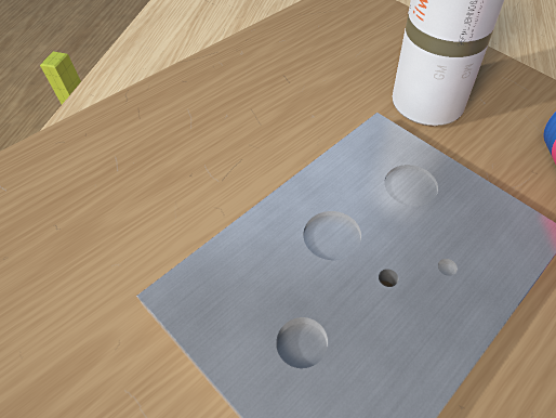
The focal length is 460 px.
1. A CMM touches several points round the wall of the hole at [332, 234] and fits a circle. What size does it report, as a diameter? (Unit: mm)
32
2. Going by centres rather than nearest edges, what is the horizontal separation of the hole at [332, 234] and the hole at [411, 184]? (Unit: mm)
60
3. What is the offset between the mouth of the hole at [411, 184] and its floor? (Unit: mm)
3
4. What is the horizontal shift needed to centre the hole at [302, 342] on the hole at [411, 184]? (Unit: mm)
115
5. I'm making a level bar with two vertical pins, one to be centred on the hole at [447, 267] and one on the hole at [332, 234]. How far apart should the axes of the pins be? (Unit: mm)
63
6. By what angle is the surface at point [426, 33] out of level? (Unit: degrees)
90
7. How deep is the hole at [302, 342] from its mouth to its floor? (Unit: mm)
7
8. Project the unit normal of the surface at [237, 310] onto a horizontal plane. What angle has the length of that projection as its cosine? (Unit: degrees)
90
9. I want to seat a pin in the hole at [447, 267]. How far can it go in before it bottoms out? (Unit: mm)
5
